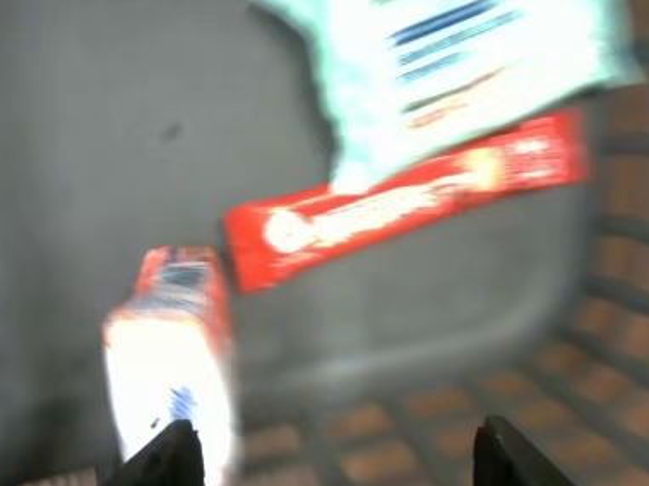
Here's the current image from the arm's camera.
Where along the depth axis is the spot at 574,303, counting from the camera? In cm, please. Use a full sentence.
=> The estimated depth of the spot at 574,303 from the camera is 25.2 centimeters.
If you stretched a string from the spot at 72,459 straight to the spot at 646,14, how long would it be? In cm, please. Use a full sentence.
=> Measured point to point, the spot at 72,459 and the spot at 646,14 are 27.0 centimeters apart.
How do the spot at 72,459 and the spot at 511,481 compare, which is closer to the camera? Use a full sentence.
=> Of the spot at 72,459 and the spot at 511,481, the camera is closer to the spot at 511,481.
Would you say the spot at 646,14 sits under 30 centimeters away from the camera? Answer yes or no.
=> yes
